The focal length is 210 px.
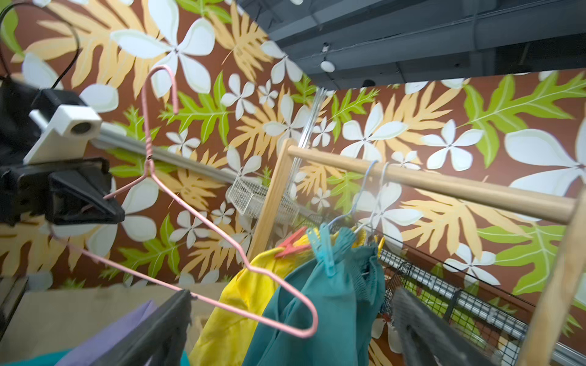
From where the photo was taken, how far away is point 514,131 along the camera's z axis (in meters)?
0.51

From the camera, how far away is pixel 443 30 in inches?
81.25

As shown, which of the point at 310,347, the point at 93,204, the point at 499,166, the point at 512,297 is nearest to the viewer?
the point at 310,347

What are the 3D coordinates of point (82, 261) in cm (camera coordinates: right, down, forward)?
(-61.7, 21.7, 60.5)

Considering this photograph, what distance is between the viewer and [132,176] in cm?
62.7

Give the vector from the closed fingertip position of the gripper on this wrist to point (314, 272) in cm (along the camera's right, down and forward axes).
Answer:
(2.4, 4.2, 13.1)

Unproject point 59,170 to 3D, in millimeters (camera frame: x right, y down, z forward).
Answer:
(-273, -13, 240)

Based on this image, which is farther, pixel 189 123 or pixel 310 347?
pixel 189 123

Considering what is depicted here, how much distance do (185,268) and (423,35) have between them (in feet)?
9.57

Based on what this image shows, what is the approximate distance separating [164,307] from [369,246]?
43.8 centimetres

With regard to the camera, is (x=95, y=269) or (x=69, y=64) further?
(x=95, y=269)

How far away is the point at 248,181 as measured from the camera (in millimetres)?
879

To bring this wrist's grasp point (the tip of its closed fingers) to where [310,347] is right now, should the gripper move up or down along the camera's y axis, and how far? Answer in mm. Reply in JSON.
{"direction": "down", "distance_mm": 111}

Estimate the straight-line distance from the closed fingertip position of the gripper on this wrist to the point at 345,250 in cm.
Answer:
18.1

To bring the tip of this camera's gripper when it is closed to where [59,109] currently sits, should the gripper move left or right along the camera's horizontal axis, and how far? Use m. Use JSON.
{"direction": "left", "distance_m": 0.242}

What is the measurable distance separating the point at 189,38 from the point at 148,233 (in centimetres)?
60.3

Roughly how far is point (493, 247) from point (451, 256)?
88 mm

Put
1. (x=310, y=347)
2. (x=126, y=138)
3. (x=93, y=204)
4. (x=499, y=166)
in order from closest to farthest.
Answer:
(x=310, y=347) → (x=93, y=204) → (x=499, y=166) → (x=126, y=138)

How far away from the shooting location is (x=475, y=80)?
1.940 ft

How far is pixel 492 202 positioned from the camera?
0.27 m

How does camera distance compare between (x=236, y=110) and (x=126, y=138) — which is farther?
(x=236, y=110)

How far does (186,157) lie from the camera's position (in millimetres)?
710

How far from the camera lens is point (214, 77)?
0.70 m

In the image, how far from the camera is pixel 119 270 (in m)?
0.67

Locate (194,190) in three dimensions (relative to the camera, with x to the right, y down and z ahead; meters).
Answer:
(-0.358, 0.026, 0.758)

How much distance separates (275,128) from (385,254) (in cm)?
62.8

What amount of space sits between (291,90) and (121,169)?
2.262ft
